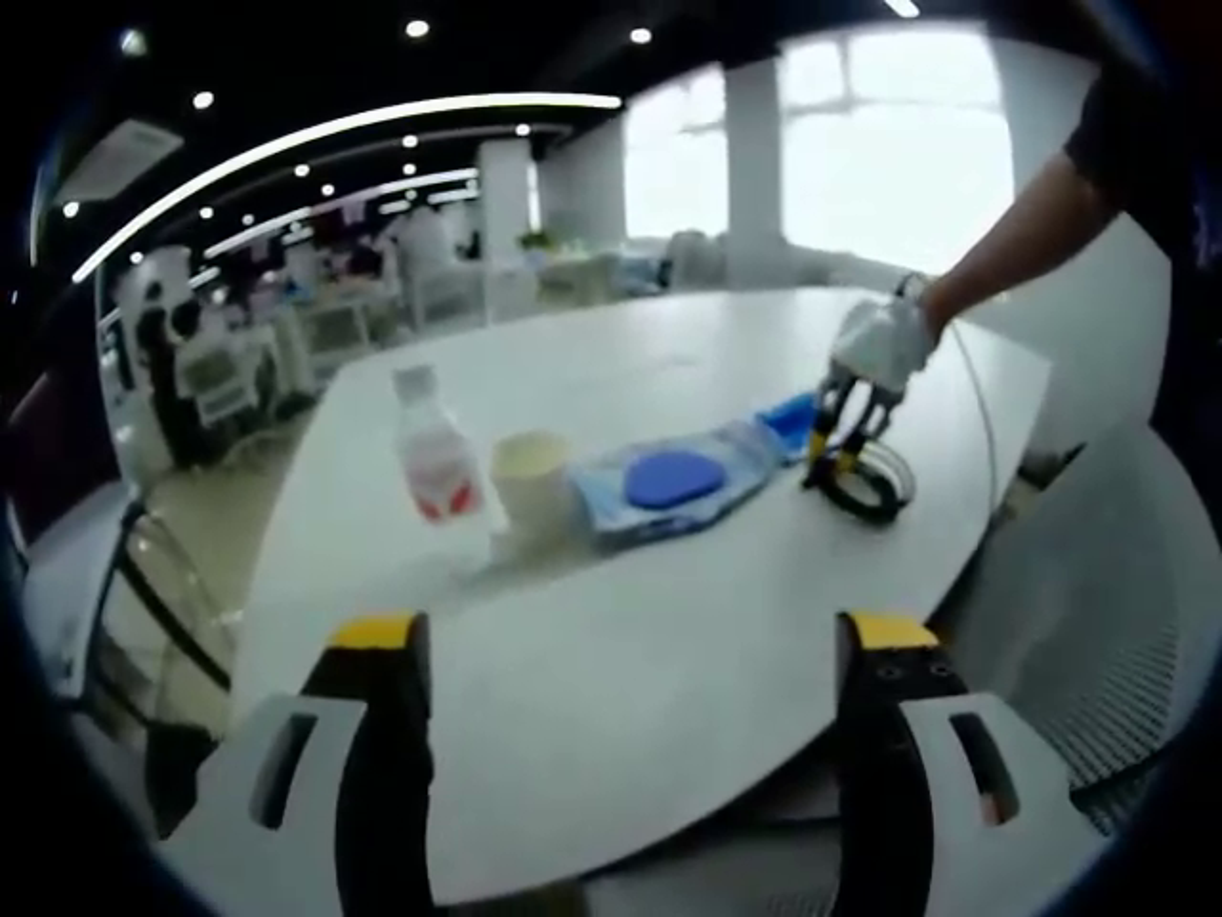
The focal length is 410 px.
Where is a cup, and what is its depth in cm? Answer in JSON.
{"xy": [531, 486], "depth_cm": 30.1}
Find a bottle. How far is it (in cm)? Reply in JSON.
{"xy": [440, 463], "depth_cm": 26.1}
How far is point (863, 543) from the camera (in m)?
0.32
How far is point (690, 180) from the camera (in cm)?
324.0
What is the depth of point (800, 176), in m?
2.26
